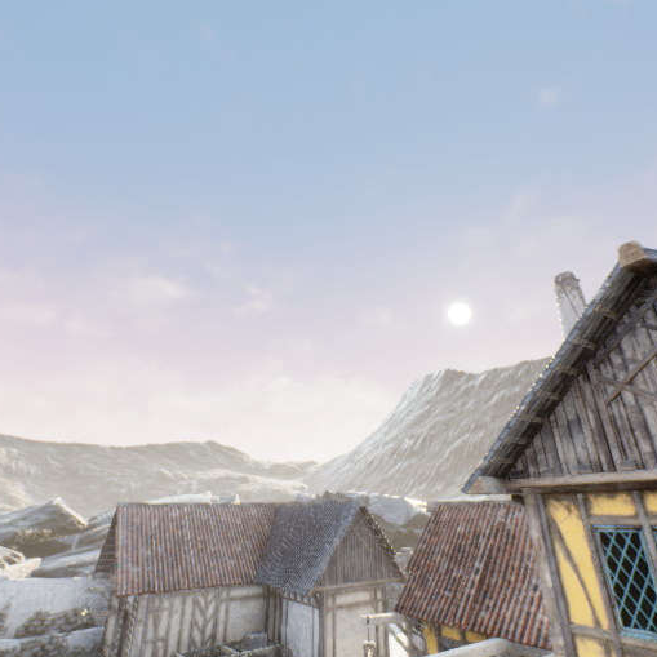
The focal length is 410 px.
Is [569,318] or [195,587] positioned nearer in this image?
[569,318]

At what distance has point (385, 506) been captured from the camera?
117 ft

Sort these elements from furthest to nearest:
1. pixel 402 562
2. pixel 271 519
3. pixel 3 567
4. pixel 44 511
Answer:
pixel 44 511, pixel 402 562, pixel 3 567, pixel 271 519

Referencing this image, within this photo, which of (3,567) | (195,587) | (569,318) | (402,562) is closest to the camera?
(569,318)

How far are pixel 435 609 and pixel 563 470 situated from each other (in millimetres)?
7405

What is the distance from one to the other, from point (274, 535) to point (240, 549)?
1.70 meters

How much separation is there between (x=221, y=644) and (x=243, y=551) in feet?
11.4

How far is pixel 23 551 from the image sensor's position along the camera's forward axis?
102ft

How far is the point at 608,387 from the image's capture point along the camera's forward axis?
6.26 m

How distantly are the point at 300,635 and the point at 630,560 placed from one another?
1425 cm

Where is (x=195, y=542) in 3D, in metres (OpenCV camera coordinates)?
(-5.81, 9.34, 18.71)

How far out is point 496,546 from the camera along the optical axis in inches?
470

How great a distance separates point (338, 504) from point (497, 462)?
1247 centimetres

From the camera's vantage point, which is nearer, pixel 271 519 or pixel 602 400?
pixel 602 400

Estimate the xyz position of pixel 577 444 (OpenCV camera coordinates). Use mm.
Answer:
(3891, 1794, 6478)

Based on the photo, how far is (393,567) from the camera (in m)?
17.6

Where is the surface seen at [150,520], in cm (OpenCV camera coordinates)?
(-784, 843, 1881)

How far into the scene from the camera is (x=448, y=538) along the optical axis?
13359 millimetres

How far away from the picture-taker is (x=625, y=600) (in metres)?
5.82

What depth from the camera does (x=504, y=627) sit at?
9.92 meters

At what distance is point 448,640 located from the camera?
11.3 m

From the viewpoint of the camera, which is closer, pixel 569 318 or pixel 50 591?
pixel 569 318

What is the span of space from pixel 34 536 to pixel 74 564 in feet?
25.2
